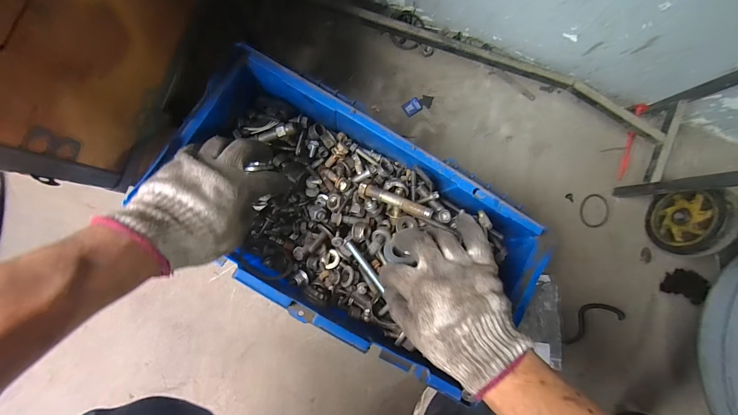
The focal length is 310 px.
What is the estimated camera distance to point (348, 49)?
54.8cm

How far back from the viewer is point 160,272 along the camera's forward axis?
239mm

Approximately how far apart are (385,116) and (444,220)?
0.798 feet

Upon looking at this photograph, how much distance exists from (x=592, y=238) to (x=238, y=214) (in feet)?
1.990

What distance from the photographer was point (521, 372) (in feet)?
0.794

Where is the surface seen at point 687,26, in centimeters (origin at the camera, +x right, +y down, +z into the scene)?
(42.4, -24.0, 41.3)

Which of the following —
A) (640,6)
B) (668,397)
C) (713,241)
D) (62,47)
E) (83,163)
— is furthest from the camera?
(668,397)

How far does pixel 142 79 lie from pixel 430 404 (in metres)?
0.561

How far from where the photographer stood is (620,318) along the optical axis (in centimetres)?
53.5

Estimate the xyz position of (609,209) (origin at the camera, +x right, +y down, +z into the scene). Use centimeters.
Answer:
(43.9, 0.4, 56.5)

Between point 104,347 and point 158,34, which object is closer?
point 158,34

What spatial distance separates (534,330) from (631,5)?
19.27 inches

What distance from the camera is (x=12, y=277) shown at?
0.585ft

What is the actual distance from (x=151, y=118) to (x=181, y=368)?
35.5 centimetres

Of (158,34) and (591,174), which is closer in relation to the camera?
(158,34)

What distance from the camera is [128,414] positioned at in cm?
18.8

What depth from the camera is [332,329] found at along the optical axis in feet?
1.090

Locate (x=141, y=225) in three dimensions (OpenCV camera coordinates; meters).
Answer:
(-0.170, 0.014, 0.232)

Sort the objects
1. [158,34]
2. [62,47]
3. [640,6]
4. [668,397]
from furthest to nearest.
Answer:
[668,397] → [640,6] → [158,34] → [62,47]

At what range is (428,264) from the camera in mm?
299

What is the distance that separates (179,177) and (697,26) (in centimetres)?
65.1

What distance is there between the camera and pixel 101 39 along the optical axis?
0.278 m

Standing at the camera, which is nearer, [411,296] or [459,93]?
[411,296]
